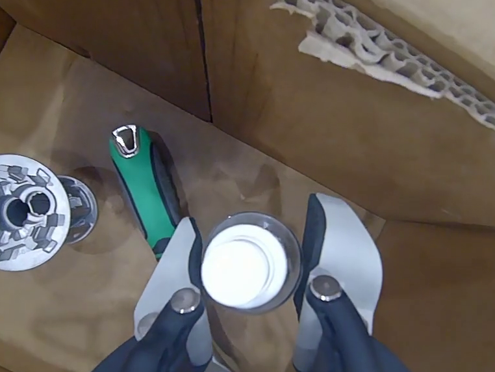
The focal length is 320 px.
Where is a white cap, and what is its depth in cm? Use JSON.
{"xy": [243, 264], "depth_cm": 9.4}
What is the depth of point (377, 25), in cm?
6.8
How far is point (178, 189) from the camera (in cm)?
21.7
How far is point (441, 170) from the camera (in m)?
0.110
